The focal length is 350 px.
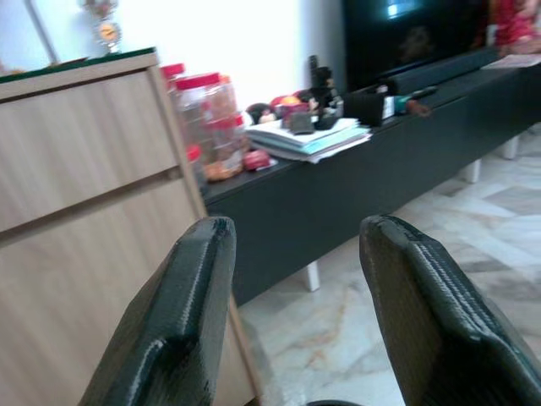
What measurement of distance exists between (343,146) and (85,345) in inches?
28.74

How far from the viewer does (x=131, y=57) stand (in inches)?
18.90

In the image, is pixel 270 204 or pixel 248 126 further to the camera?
pixel 248 126

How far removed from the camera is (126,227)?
0.55 m

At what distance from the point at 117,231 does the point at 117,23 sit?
2.287 ft

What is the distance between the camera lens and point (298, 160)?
3.004 feet

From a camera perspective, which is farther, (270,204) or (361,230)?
(270,204)

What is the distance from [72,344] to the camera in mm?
553

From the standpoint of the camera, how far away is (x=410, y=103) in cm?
111.2

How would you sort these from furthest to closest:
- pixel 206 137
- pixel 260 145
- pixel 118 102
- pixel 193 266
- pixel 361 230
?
pixel 260 145
pixel 206 137
pixel 118 102
pixel 361 230
pixel 193 266

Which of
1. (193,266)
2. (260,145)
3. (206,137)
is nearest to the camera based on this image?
(193,266)

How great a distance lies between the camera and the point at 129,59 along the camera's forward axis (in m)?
0.48

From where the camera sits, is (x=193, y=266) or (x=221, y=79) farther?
(x=221, y=79)

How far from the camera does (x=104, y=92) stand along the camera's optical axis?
0.47 metres

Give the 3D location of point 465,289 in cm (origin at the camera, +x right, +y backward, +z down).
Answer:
(3.5, -6.2, 1.6)

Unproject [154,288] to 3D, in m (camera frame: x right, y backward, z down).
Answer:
(-0.023, -0.065, 0.017)

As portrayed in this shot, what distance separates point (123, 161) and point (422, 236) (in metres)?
0.51

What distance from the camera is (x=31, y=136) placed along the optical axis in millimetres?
440

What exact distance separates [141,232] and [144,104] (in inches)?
7.99

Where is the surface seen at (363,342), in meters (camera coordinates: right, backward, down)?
(0.271, -1.029, 0.427)

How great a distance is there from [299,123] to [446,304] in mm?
912

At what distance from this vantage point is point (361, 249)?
0.11 m

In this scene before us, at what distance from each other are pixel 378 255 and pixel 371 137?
99.7cm
